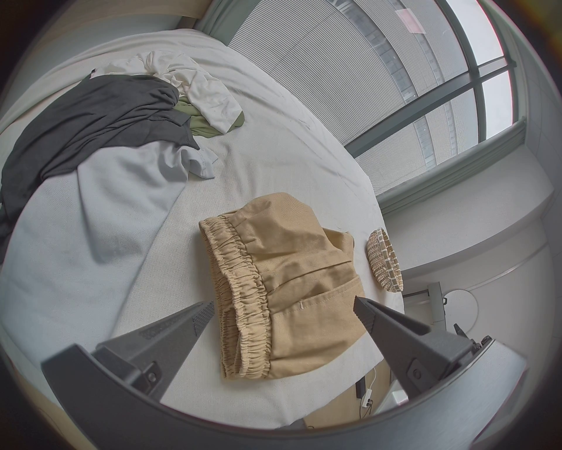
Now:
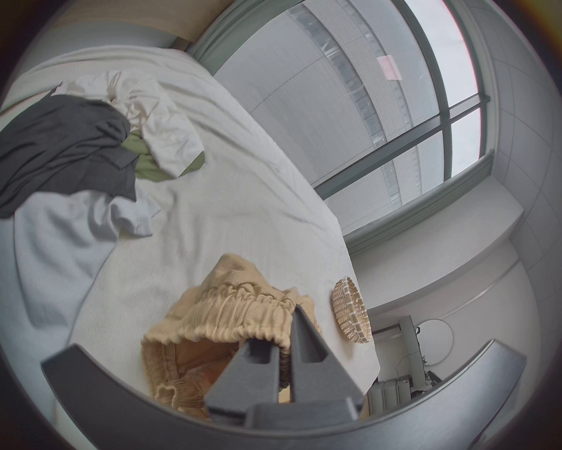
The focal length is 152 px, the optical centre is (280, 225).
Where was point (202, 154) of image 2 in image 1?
[242, 113]
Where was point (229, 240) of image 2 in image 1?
[277, 184]
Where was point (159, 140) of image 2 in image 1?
[204, 103]
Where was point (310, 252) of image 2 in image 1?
[345, 203]
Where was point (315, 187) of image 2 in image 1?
[345, 145]
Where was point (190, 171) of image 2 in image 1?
[235, 127]
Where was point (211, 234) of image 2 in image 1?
[262, 178]
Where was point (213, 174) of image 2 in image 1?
[254, 130]
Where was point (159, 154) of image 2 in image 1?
[208, 113]
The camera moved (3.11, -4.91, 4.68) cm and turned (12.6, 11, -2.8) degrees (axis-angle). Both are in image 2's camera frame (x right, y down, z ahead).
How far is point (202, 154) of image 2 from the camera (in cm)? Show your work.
Same point in image 1: (242, 113)
Lens distortion: too large to triangulate
Depth by eye ≈ 31.0 cm
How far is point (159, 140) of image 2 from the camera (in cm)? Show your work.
Same point in image 1: (204, 103)
Lens distortion: too large to triangulate
Depth by eye ≈ 20.6 cm
